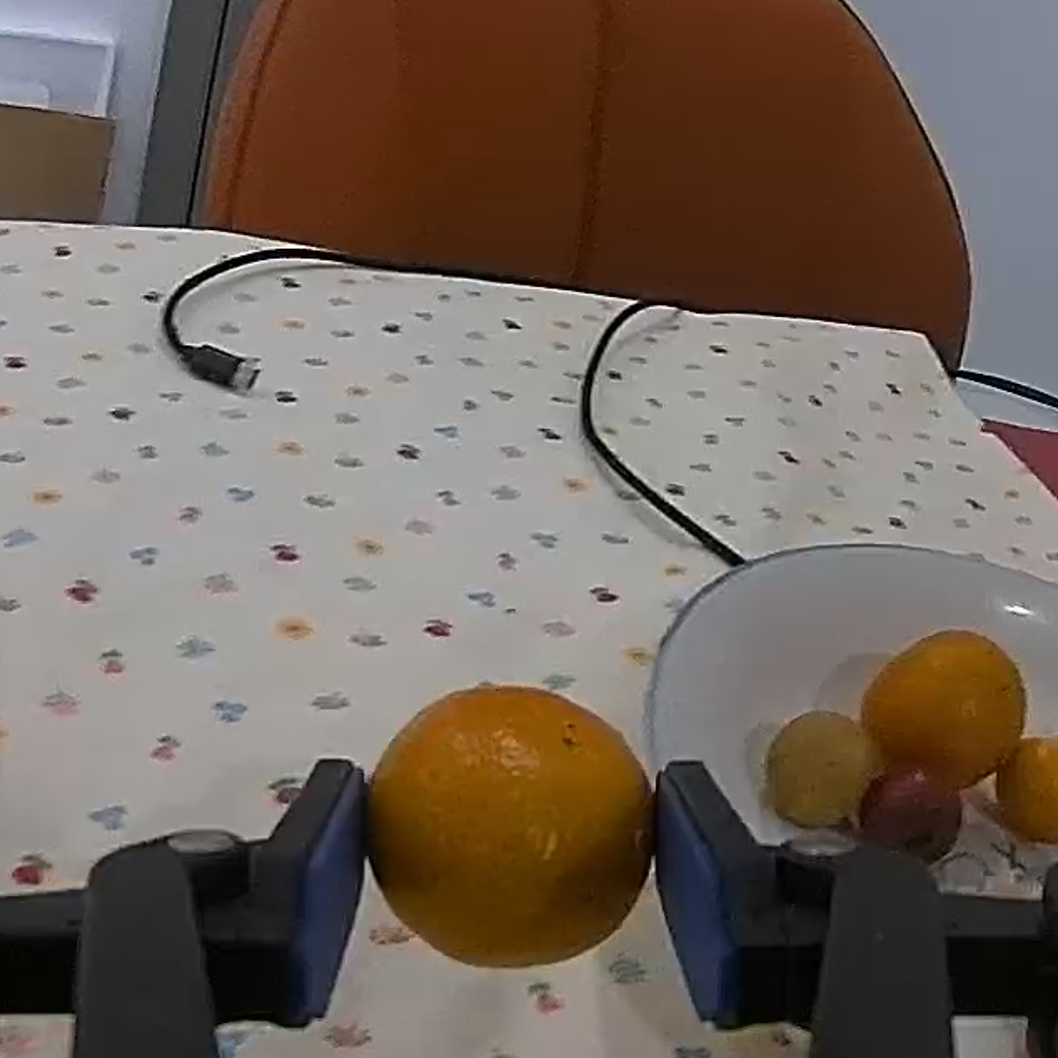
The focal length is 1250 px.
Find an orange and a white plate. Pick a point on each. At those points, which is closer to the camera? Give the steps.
Orange: at (506, 800), depth: about 13.4 cm
White plate: at (783, 634), depth: about 29.8 cm
Depths: 13.4 < 29.8
Closer to the camera: orange
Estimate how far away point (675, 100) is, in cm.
68.2
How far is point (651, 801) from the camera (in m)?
0.143
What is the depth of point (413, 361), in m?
0.438
